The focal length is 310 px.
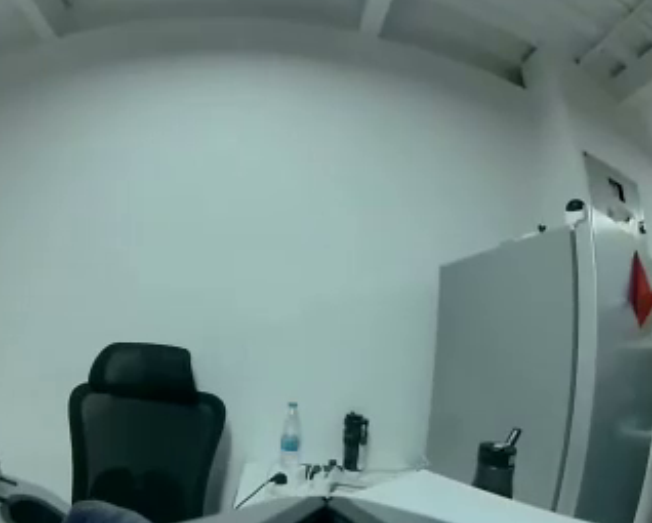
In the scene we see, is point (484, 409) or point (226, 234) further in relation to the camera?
point (226, 234)

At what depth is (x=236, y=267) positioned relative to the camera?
1062mm

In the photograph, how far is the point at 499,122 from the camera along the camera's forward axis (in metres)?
1.453

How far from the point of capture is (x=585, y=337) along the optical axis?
516 mm

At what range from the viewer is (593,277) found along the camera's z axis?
0.532 m

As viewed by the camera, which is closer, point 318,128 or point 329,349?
point 329,349

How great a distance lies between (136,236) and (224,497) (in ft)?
3.226

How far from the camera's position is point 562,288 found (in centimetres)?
60.1

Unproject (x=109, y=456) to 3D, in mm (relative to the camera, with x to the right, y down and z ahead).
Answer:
(-688, 560, 716)

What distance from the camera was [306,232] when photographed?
3.717 ft

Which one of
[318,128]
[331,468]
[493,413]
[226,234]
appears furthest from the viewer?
[318,128]

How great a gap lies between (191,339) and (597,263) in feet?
3.770

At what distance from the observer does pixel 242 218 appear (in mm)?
1115

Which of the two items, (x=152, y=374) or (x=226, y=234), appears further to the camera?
(x=226, y=234)

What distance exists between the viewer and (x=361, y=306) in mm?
1088

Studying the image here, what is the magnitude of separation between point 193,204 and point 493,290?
102.8 cm

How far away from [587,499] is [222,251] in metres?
1.252

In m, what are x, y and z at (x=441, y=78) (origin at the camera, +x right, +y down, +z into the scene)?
(0.556, -0.931, 1.463)

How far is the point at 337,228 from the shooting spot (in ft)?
3.787

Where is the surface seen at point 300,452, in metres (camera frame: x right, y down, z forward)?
(-0.093, 0.645, 0.918)

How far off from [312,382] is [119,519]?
885 mm

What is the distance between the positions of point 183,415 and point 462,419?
0.864 m

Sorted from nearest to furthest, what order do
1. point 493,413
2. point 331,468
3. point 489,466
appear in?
point 489,466 → point 493,413 → point 331,468
